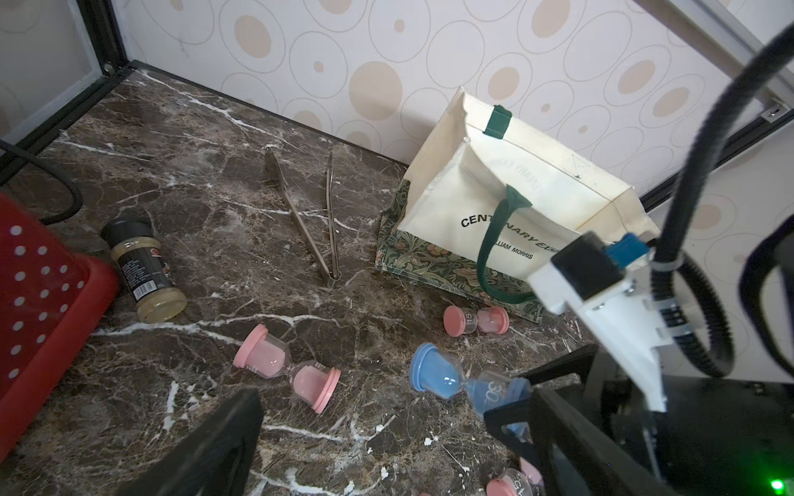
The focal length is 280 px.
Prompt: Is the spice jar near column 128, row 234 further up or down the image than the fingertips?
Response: Up.

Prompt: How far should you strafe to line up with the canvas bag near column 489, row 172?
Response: Right by 9.8 cm.

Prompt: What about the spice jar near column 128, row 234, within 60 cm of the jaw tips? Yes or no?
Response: Yes.

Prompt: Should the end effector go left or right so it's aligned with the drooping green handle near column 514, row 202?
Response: Right.

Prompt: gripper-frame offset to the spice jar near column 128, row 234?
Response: Left by 27.3 cm, then down by 3.1 cm, then forward by 19.9 cm.

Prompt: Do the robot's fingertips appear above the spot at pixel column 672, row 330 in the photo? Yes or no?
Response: No.

